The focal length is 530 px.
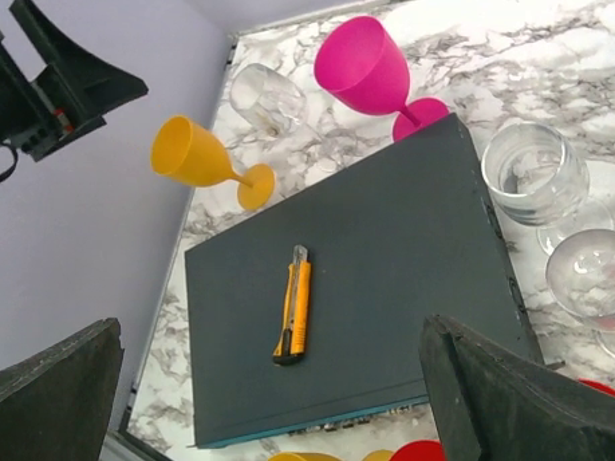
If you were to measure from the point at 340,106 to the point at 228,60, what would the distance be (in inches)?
12.99

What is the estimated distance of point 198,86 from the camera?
954 mm

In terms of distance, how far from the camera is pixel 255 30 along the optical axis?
3.046 feet

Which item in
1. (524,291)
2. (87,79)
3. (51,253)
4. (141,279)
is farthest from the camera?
(141,279)

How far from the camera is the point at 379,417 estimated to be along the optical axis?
58.0cm

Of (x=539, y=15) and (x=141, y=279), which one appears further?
(x=141, y=279)

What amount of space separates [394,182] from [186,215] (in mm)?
431

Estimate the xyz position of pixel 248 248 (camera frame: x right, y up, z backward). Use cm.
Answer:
(-8.1, -2.5, -71.7)

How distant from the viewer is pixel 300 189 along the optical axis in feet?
2.467

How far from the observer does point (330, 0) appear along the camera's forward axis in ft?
2.696

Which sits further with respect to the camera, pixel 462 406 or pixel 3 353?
pixel 3 353

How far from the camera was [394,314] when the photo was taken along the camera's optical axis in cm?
55.8

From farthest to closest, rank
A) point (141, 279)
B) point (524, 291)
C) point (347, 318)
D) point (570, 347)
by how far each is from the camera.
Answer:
point (141, 279) → point (347, 318) → point (524, 291) → point (570, 347)

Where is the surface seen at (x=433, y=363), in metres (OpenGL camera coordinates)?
(0.034, -0.036, -0.139)

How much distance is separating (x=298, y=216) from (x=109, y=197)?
13.61 inches

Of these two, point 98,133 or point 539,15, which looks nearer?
point 539,15

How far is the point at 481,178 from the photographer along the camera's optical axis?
0.557 meters

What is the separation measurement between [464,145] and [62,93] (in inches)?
15.42

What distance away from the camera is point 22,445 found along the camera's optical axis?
9.1 cm

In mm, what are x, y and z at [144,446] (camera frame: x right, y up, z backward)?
(-257, -340, -798)

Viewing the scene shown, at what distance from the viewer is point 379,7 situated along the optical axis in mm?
766

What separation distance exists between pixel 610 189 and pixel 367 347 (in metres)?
0.285

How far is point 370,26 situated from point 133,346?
2.190ft
